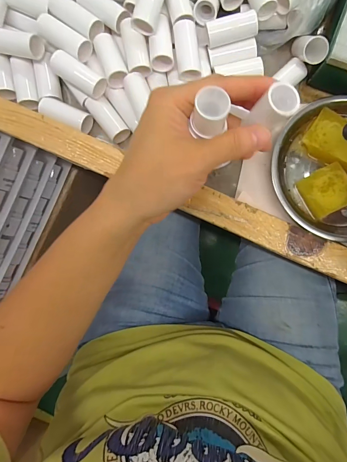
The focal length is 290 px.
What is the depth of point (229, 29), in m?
0.255
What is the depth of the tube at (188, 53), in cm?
26.5
